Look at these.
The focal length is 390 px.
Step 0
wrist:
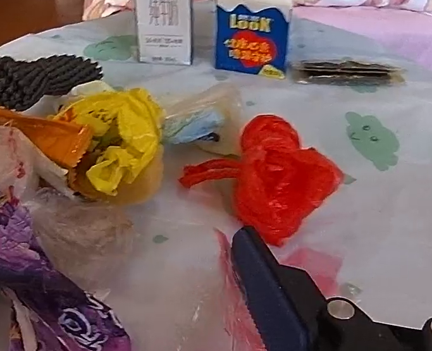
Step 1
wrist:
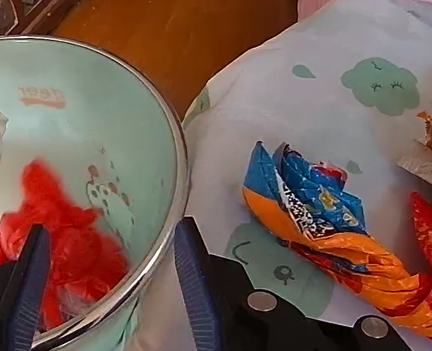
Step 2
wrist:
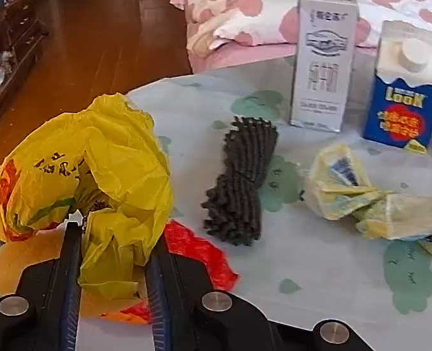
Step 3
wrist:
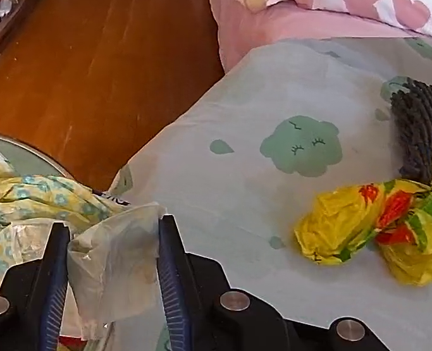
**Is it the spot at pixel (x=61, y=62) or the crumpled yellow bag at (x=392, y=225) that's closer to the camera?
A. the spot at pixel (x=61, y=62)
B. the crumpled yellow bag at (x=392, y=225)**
B

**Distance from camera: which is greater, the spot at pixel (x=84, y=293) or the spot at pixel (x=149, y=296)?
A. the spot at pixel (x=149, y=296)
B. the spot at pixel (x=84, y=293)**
A

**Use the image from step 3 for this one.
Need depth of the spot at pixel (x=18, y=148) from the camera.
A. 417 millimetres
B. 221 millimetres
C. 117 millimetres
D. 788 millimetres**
B

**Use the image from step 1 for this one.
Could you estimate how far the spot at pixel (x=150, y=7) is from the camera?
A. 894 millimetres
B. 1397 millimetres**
B

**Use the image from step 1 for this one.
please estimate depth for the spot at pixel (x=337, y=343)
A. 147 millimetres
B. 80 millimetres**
B

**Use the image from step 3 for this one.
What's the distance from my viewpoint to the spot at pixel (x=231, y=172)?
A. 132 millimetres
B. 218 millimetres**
B

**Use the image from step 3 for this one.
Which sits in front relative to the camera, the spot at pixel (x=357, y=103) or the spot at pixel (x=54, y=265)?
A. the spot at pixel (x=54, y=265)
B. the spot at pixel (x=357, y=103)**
A

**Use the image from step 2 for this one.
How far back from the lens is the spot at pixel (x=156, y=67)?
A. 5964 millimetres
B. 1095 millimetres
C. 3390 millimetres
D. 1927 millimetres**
D

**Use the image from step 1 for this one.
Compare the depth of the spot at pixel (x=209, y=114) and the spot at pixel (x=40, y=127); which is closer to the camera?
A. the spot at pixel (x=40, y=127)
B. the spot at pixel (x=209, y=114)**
B

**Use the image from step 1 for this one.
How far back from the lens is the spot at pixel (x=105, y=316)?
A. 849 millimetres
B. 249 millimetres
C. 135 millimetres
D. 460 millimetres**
C

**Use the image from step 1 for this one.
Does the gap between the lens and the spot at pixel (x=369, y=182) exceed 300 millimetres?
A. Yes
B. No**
B

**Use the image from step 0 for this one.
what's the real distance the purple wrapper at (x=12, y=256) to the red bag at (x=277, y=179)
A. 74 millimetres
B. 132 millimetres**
B

